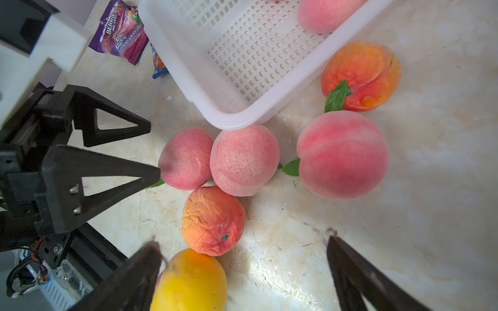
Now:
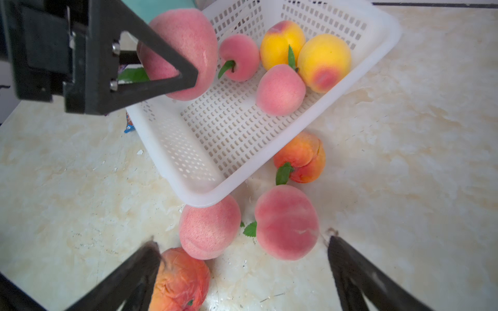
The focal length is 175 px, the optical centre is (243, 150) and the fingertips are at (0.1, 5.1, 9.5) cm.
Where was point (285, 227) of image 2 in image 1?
[342, 155]
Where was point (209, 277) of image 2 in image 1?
[244, 216]
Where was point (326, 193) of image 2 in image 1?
[395, 127]
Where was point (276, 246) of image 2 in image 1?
[329, 179]
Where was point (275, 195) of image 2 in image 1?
[327, 119]
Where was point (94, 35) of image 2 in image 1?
out of view
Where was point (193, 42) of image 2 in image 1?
out of view
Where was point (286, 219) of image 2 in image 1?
[344, 144]
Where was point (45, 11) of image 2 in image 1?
out of view
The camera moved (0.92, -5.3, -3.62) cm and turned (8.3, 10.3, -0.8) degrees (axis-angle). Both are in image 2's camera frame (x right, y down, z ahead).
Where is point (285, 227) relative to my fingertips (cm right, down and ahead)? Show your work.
Same point in image 1: (342, 155)
Lens distortion: small, but non-square pixels can throw off triangulation
Depth by eye ≈ 19.4 cm
Right of the camera ≈ 4.6 cm
Down from the camera ≈ 8.0 cm
From the fingertips = (right, down, depth) - fingertips = (4.6, 8.0, 19.4) - (0.1, 5.1, 9.5) = (4.5, 2.9, 9.9) cm
Between the fingers? no
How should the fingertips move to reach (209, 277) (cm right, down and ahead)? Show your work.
Same point in image 1: (244, 216)
Lens distortion: small, but non-square pixels can throw off triangulation
Depth by eye ≈ 22.8 cm
Right of the camera ≈ -4.5 cm
Down from the camera ≈ 15.6 cm
From the fingertips = (right, down, depth) - fingertips = (-4.5, 15.6, 22.8) - (0.1, 5.1, 9.5) = (-4.6, 10.5, 13.3) cm
Between the fingers? no
